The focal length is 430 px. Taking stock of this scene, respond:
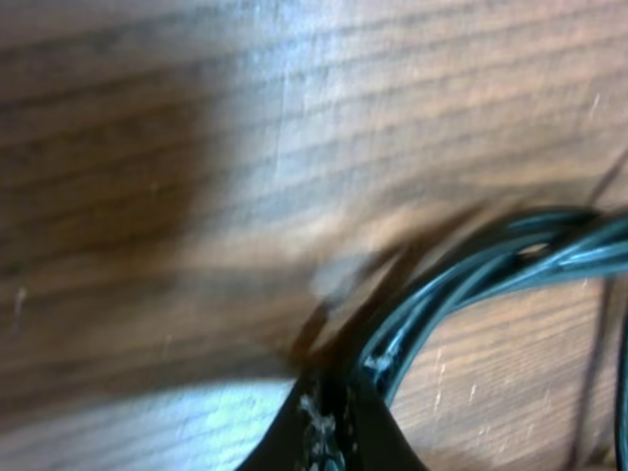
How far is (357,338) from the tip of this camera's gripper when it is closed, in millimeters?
12

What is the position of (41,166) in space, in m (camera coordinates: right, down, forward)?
(-0.043, -0.011, 0.071)

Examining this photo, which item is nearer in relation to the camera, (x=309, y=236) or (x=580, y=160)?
(x=309, y=236)

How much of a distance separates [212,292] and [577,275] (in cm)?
8.9

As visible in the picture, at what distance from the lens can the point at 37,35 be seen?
0.07 m

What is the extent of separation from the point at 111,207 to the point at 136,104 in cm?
1.8

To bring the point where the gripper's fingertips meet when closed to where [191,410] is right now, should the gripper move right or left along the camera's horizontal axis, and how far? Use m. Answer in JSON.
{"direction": "left", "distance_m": 0.032}

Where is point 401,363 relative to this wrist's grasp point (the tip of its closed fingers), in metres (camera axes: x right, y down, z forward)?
(0.015, -0.004, 0.003)

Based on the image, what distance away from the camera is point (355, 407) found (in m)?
0.07

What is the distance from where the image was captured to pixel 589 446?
0.15m

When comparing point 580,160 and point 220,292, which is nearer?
point 220,292

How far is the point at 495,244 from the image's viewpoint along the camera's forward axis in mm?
101

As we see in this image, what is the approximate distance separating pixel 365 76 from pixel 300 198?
28 millimetres

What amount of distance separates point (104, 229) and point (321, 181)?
0.134 feet

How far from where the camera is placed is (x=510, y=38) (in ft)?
0.31

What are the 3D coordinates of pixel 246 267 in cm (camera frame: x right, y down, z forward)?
(-1.4, 0.7, 8.8)

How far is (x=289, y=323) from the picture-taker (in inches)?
3.74

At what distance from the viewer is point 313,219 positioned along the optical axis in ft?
0.29

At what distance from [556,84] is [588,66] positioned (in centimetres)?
1.1

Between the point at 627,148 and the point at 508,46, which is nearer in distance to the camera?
the point at 508,46

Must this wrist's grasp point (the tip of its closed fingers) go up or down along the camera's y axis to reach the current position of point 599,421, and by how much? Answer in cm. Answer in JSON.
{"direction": "down", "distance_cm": 3.4}

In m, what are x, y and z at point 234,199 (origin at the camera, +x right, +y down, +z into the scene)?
(-0.015, -0.007, 0.083)

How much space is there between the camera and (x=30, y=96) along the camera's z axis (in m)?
0.07

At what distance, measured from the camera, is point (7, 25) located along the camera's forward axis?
6.4 centimetres

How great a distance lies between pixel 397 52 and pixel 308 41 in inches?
0.75

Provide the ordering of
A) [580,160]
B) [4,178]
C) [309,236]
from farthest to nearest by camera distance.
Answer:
[580,160] → [309,236] → [4,178]

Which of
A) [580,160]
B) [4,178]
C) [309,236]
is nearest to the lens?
[4,178]
